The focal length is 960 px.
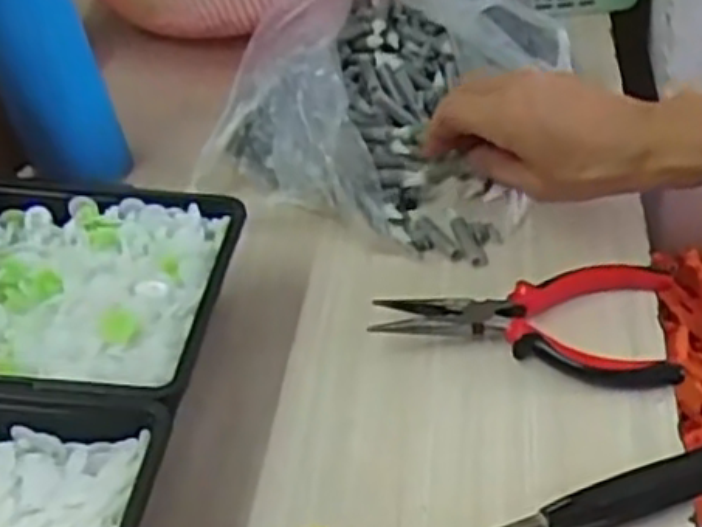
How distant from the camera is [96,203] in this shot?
0.538 metres

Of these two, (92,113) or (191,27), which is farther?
(191,27)

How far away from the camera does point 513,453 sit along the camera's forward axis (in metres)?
0.446

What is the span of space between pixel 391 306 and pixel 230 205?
0.336 ft

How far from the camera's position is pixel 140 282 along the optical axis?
1.623ft

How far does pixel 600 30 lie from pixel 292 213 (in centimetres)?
31.5

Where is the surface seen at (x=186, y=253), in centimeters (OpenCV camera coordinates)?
(-8.4, -0.5, 50.6)

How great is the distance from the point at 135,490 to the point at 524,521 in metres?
0.163

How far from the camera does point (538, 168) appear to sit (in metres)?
0.509

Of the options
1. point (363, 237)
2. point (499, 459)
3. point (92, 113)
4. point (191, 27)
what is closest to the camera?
point (499, 459)

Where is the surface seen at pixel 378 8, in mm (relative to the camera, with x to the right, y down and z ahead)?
(21, -186, 702)

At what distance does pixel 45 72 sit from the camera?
616mm

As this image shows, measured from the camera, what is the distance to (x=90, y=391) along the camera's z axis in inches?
17.34

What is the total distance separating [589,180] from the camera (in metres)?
0.495

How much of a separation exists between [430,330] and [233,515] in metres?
0.133

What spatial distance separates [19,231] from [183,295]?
0.381 feet

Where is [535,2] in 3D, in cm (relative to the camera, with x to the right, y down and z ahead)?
(14.4, -20.4, 74.0)

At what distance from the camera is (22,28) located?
1.933 feet

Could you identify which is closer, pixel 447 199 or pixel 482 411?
pixel 482 411

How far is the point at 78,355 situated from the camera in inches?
18.94

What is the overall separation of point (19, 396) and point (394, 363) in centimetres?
17.8

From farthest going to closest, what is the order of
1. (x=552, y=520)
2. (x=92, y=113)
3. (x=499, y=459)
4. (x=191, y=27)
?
(x=191, y=27) > (x=92, y=113) > (x=499, y=459) > (x=552, y=520)

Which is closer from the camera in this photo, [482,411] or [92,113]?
[482,411]
